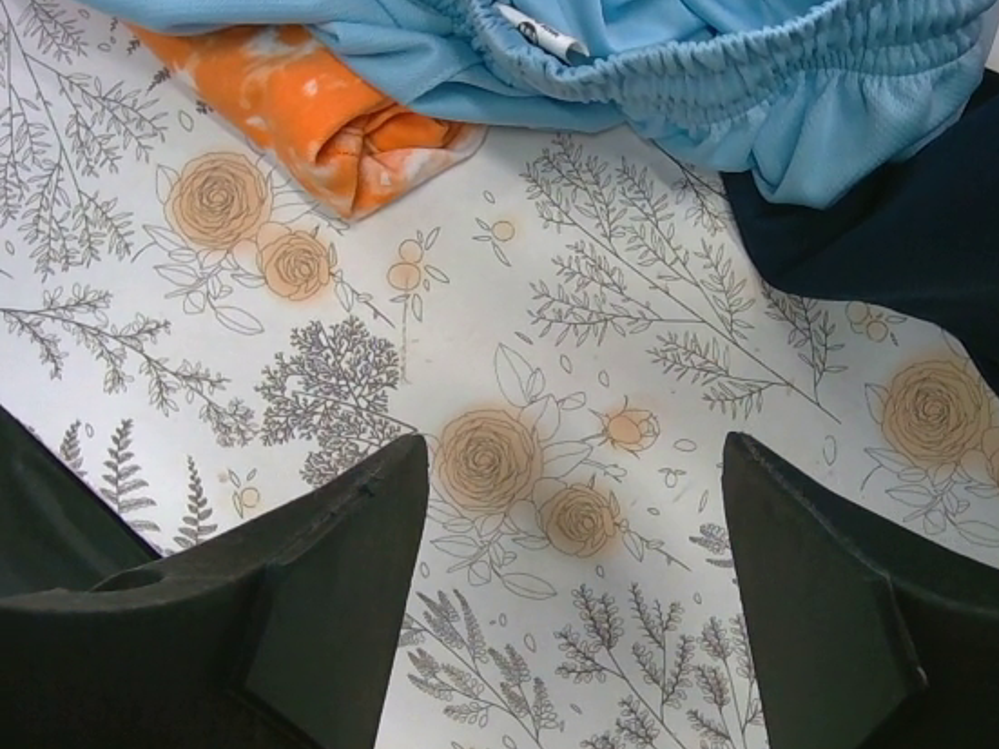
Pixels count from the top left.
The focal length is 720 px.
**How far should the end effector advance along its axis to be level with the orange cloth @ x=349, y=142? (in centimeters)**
13.5 cm or so.

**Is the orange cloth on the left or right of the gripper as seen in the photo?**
That's left.

